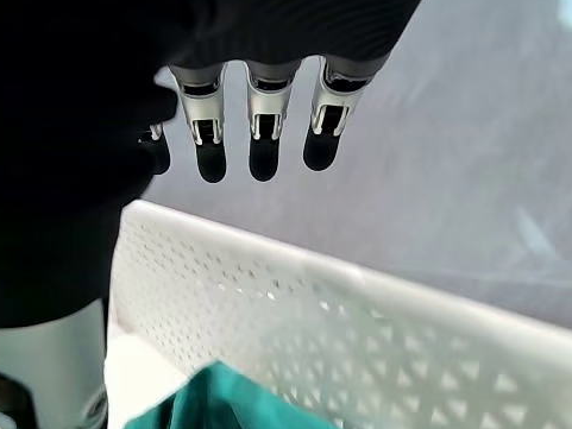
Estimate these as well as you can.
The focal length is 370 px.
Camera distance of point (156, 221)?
I'd estimate 11.1 in.
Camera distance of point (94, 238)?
I'd estimate 2.2 in.
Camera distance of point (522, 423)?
I'd estimate 5.2 in.
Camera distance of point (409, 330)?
I'd estimate 6.0 in.
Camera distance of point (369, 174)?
I'd estimate 17.6 in.
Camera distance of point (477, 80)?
I'd estimate 14.6 in.
